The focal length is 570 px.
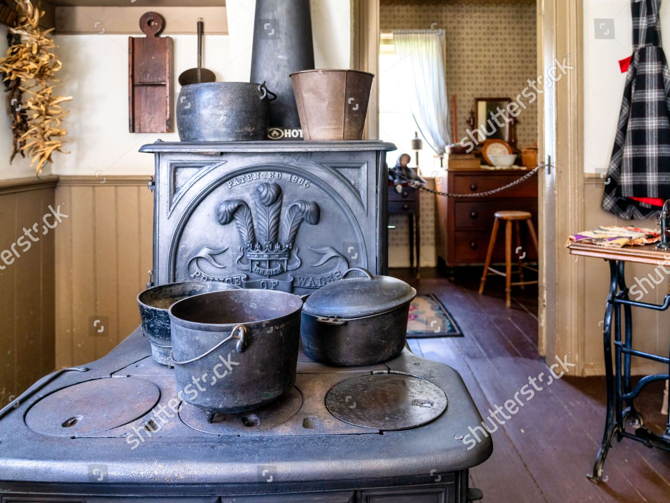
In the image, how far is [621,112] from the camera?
257cm

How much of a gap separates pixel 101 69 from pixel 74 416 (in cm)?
180

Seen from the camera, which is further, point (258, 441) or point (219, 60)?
point (219, 60)

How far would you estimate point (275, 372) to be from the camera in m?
1.18

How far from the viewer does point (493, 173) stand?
15.7ft

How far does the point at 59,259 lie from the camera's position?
2647 millimetres

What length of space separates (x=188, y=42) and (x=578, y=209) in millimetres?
1937

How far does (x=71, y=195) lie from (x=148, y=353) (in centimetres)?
131

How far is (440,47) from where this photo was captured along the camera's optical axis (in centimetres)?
527

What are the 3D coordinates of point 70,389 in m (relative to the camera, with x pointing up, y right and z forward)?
(-0.33, -0.63, 1.39)

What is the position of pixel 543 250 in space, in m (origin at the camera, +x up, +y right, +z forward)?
(0.00, 1.08, 2.92)

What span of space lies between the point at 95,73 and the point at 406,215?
346 cm

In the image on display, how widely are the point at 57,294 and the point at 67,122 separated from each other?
77 cm

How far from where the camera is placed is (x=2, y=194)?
7.28 ft

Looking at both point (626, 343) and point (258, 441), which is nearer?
point (258, 441)

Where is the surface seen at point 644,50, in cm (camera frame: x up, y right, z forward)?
(89, 137, 249)

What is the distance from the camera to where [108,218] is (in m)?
2.65

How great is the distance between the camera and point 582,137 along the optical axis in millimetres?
2626

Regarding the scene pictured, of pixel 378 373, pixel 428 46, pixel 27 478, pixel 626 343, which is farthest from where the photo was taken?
pixel 428 46

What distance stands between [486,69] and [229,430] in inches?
198

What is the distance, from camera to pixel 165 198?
6.09 ft

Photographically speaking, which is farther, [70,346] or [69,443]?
[70,346]

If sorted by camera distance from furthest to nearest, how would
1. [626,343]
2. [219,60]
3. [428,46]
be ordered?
[428,46]
[219,60]
[626,343]
